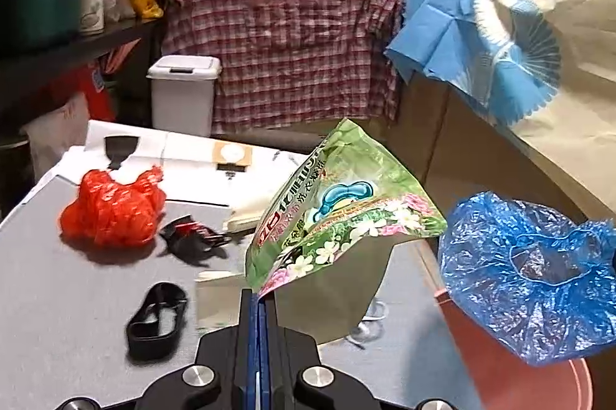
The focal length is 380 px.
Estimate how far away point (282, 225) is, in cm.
13.4
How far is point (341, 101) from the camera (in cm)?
123.4
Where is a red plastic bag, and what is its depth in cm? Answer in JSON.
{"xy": [111, 212], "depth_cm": 33.2}
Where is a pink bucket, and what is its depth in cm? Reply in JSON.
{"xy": [526, 402], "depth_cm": 36.9}
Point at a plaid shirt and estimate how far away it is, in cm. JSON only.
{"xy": [290, 28], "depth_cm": 113.9}
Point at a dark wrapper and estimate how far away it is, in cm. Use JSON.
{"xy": [190, 231], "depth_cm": 37.2}
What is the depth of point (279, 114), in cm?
128.1
